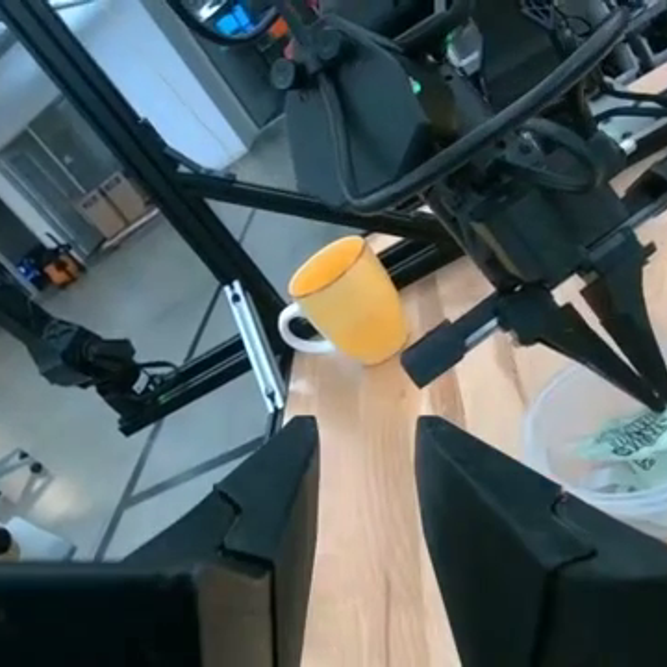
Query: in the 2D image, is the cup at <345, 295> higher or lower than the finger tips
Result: Higher
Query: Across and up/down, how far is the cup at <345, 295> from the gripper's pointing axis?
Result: Right 0.9 inches; down 3.7 inches
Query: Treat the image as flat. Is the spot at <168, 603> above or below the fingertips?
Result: Below
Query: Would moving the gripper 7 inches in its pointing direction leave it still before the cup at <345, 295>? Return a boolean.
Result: True
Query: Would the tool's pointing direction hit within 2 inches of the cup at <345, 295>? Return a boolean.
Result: False
